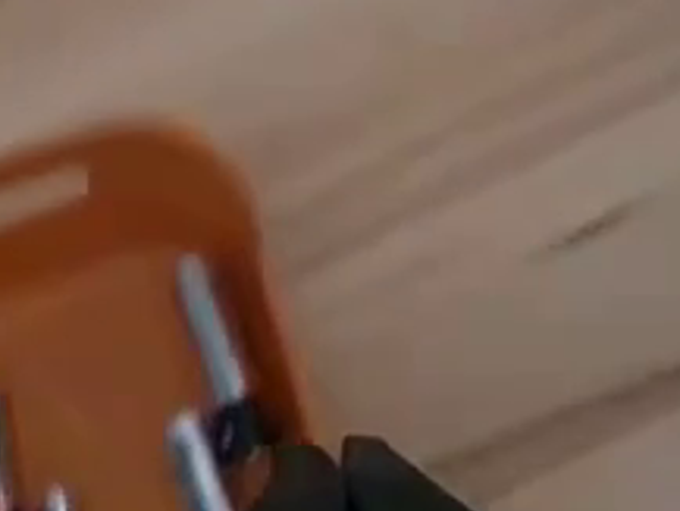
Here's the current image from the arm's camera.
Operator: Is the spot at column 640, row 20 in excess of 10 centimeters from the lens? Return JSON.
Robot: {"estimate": true}
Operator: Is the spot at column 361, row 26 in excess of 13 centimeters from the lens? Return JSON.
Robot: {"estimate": true}
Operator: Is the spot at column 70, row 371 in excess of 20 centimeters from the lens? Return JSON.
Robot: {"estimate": true}
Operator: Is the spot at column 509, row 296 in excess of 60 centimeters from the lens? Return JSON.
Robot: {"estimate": false}
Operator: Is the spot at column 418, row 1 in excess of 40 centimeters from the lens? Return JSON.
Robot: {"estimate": false}
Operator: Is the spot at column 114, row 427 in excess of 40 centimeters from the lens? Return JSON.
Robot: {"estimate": false}
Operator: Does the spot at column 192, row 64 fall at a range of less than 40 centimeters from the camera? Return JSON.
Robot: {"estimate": true}
